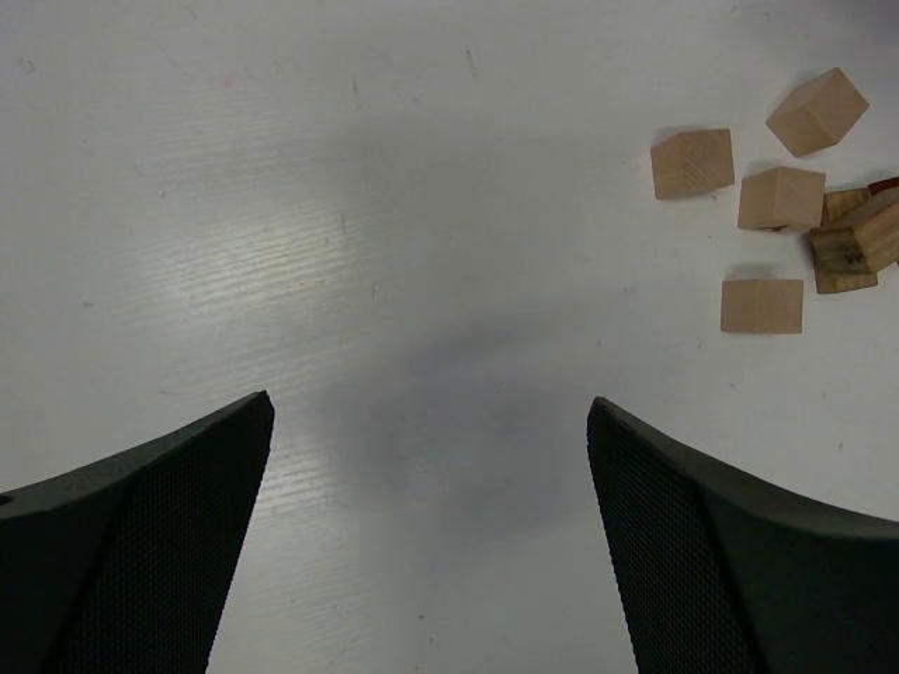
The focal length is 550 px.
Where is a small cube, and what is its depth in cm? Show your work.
Location: (781, 197)
Endpoints: (781, 167), (781, 229)
Size in pixels = 229 - 167 = 62 px
True size ≈ 3.3 cm
Distance = focal length * true size / size in pixels = 550 * 3.3 / 62 = 29.3 cm
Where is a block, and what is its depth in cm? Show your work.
Location: (825, 106)
Endpoints: (796, 88), (839, 140)
Size in pixels = sqrt((839 - 796)^2 + (140 - 88)^2) = 67 px
True size ≈ 4.0 cm
Distance = focal length * true size / size in pixels = 550 * 4.0 / 67 = 32.8 cm
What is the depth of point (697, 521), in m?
0.082
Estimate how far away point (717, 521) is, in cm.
7.6
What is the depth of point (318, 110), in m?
0.281
